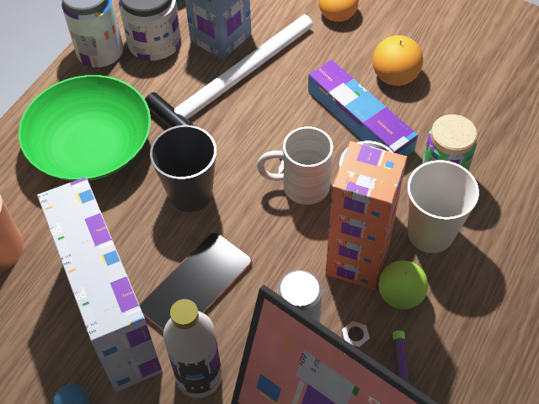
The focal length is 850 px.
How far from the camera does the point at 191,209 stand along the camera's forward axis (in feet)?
3.95

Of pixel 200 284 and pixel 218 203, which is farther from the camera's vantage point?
pixel 218 203

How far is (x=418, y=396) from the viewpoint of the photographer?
83.4cm

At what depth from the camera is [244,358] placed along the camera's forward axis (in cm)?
98.3

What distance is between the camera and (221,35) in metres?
1.32

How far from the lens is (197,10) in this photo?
51.59 inches

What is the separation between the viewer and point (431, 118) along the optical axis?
129.5 cm

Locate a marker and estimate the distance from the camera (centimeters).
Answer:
[401,355], 107.2 centimeters

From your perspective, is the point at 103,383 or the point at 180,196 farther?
the point at 180,196

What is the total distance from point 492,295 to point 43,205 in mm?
593

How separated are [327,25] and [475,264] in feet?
1.60

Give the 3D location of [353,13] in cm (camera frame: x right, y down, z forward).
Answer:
(13.6, -30.8, 138.1)

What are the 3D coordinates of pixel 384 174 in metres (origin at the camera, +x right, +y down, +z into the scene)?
(0.133, -0.032, 0.978)

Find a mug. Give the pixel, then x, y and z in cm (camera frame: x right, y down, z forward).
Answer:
(301,176), at (4.4, -3.5, 115.6)

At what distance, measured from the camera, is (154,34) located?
131.4cm

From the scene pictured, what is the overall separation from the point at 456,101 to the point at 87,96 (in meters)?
0.57

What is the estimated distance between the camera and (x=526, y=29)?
1.39 m

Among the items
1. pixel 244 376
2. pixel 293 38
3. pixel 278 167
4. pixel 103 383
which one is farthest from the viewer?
pixel 293 38

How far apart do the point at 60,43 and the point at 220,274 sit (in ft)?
5.07
